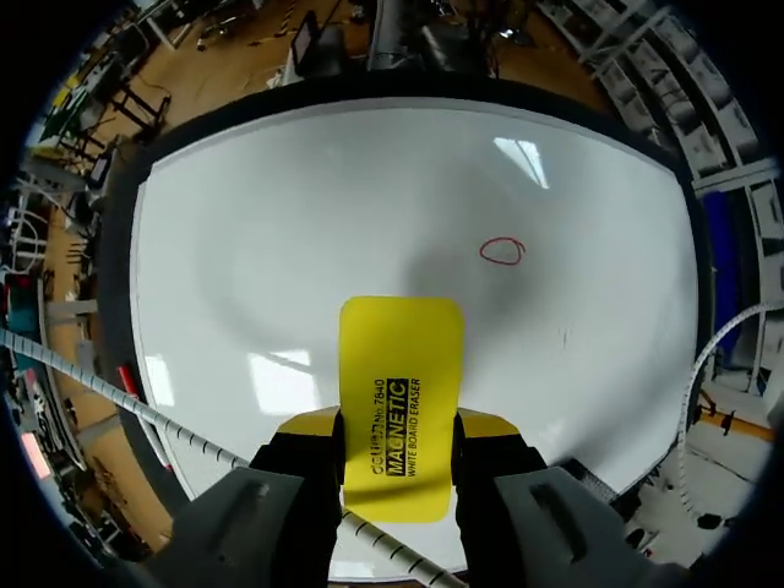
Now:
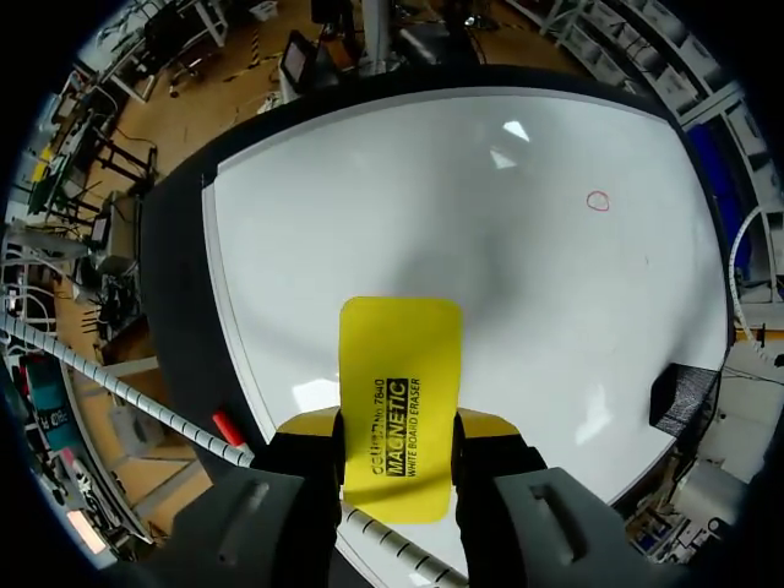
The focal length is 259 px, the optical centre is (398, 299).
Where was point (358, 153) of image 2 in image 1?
[234, 171]
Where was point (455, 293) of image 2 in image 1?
[270, 321]
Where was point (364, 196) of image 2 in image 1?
[224, 215]
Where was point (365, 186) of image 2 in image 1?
[228, 205]
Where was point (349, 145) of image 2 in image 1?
[232, 161]
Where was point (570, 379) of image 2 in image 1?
hidden
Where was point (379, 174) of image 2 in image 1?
[241, 194]
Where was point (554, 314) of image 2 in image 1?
hidden
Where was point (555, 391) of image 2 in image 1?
hidden
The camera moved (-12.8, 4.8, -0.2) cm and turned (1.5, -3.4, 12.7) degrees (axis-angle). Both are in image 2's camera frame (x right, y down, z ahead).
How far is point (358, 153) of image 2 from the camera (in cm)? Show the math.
In image 1: (234, 171)
Lens distortion: too large to triangulate
Depth: about 19.7 cm
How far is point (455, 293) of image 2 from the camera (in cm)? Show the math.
In image 1: (270, 321)
Lens distortion: too large to triangulate
Depth: about 19.5 cm
